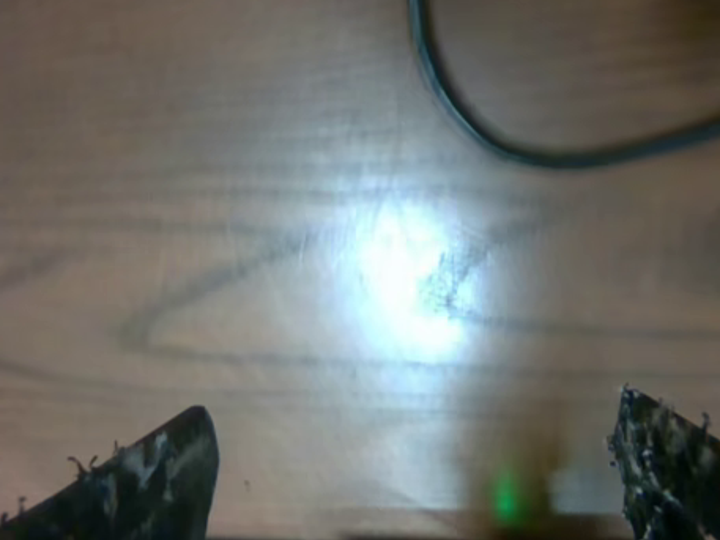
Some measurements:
closest to cam between the spot at <122, 60> and the spot at <465, 29>? Reply in plain English.
Measured from the camera, the closer of the spot at <122, 60> and the spot at <465, 29> is the spot at <465, 29>.
closest to cam between the spot at <597, 13> and the spot at <648, 260>? Reply in plain English.
Measured from the camera, the closer of the spot at <597, 13> and the spot at <648, 260> is the spot at <597, 13>.
closest to cam between the spot at <454, 262> and the spot at <215, 22>? Reply in plain English.
Measured from the camera, the closer of the spot at <454, 262> and the spot at <215, 22> is the spot at <215, 22>.
